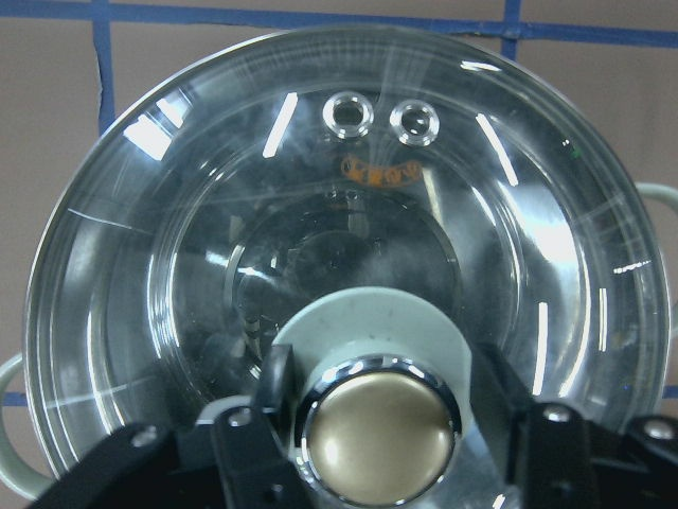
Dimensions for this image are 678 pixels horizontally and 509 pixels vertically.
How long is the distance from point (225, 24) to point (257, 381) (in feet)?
0.772

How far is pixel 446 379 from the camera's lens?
0.146 metres

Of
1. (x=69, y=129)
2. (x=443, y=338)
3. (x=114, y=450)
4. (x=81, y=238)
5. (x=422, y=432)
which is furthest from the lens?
(x=69, y=129)

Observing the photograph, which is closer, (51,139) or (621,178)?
(621,178)

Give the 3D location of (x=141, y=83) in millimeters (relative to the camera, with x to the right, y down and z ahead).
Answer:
(-121, -99, 289)

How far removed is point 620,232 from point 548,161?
37 millimetres

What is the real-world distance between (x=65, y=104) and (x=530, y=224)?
265 millimetres

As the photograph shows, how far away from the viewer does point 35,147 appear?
291 mm

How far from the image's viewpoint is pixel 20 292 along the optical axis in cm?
30.5

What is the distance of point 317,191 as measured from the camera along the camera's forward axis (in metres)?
0.202

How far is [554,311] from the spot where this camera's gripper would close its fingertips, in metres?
0.086

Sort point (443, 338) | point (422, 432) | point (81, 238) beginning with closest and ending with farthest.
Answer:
point (422, 432)
point (443, 338)
point (81, 238)

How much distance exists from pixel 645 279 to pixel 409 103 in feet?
0.356

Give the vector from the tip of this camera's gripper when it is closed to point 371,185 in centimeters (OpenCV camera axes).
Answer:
(-0.2, -6.6, 4.2)

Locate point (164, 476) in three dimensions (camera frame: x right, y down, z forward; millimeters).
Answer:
(-36, 45, 99)

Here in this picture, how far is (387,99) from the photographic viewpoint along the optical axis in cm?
18.4

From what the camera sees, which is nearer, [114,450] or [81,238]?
[114,450]

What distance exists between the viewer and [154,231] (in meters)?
0.192

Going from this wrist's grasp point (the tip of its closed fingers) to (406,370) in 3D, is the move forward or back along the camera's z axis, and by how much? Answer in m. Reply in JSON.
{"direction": "back", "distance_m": 0.032}

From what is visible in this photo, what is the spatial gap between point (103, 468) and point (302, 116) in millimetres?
135

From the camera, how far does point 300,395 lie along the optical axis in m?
0.138

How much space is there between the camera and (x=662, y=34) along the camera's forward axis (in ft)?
1.002

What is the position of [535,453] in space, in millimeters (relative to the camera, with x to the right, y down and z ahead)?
(35, 38, 93)

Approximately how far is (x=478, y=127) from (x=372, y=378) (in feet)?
0.351

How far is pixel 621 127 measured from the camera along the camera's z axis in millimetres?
314

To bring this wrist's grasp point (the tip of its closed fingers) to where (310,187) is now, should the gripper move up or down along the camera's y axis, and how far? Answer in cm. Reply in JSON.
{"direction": "up", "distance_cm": 6.5}

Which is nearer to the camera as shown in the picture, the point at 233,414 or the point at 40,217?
the point at 233,414
